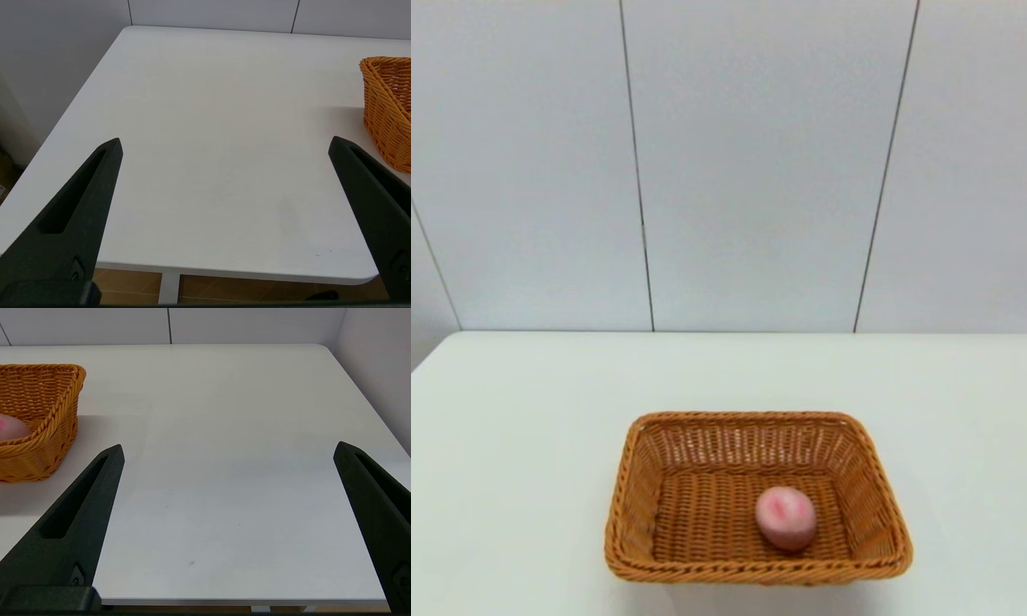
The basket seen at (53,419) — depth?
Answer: ~31.6 centimeters
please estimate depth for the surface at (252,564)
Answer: ~26.5 centimeters
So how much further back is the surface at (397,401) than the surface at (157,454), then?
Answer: ~5.9 centimeters
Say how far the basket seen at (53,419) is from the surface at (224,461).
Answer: ~21.5 centimeters
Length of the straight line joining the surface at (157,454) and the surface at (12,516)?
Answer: ~18.5 centimeters
